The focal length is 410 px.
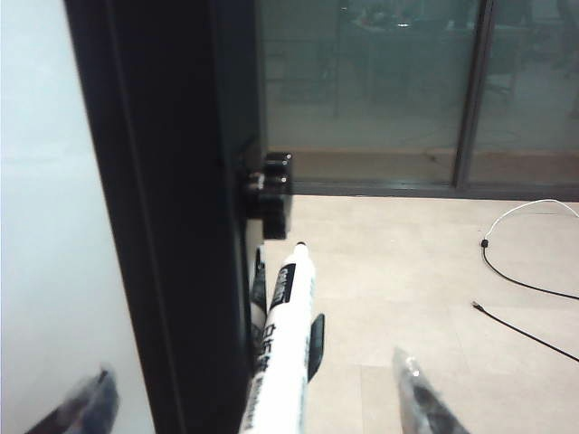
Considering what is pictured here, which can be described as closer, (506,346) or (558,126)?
(506,346)

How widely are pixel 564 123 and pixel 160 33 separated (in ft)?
8.130

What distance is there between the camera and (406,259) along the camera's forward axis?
5.659ft

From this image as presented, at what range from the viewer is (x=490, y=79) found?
1.998 metres

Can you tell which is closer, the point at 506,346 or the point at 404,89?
the point at 506,346

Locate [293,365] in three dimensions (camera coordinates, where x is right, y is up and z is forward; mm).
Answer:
(0, -41, 113)

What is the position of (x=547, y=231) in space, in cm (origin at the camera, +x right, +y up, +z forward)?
(120.9, -7.3, 197.5)

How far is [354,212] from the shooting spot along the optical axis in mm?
2131

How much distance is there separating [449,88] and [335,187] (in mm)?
753

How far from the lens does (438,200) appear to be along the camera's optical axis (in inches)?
89.47

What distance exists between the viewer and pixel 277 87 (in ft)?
6.792

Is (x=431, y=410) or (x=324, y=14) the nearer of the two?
(x=431, y=410)

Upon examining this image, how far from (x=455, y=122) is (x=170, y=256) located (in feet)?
7.334

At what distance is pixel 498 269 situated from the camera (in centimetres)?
166.6

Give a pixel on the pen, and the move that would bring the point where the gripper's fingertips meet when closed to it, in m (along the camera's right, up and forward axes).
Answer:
(280, 347), offset (0.005, -0.001, 0.022)

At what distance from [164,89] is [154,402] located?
104 mm

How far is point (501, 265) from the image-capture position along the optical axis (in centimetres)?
169.5

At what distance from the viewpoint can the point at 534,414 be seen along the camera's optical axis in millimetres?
1056
